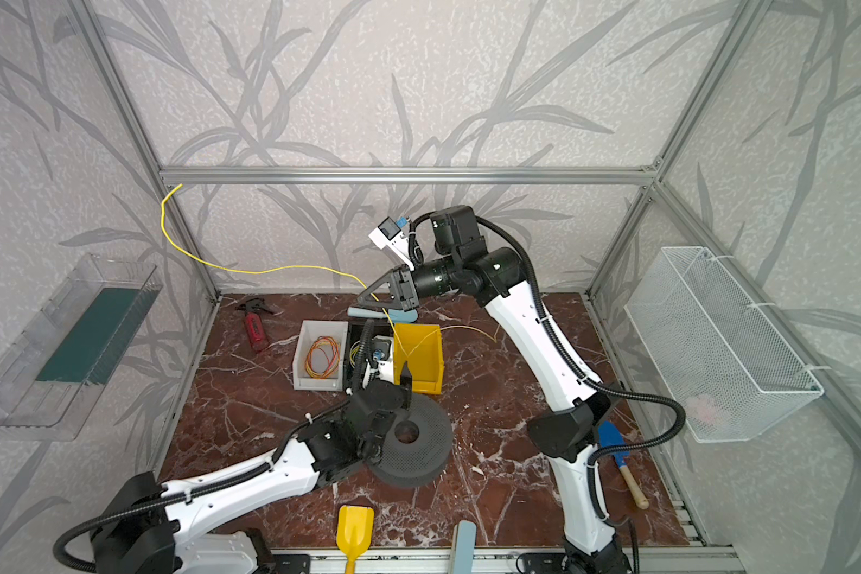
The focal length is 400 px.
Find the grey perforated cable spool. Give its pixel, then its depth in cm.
(431, 451), 84.7 cm
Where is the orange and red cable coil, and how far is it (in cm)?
(321, 360), 101.3 cm
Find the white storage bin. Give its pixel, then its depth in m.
(320, 355), 1.015 m
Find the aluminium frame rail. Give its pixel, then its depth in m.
(637, 177), 0.969 m
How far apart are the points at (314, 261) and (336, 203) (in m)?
0.21
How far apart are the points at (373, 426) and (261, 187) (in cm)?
72.7
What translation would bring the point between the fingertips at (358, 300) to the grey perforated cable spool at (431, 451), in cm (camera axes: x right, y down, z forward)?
14.3, 30.9, 16.6
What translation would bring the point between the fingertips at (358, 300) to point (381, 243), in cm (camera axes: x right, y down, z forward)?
3.9, -8.9, -4.0
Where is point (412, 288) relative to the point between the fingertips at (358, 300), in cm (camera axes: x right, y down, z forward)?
8.8, -1.4, -6.1
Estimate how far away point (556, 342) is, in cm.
54.2
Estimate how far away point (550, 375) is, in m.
0.54
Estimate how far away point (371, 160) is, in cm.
96.3
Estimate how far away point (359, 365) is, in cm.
71.7
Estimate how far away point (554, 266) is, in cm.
122.0
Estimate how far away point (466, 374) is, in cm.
105.3
